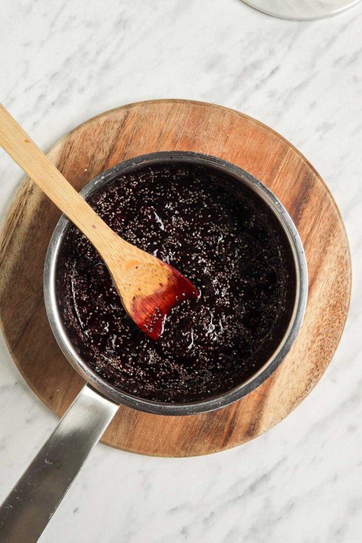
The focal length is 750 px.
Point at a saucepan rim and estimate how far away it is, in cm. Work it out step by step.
Location: (222, 396)
Endpoints: (94, 388), (265, 187)
Span in the image = √((265 − 94)² + (388 − 187)²) = 264 px
Real span ≈ 16.5 cm
Distance = focal length × real span / span in the image = 750 × 16.5 / 264 = 46.9 cm
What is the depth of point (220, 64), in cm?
53.5
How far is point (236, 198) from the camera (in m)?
0.499
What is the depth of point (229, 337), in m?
0.504
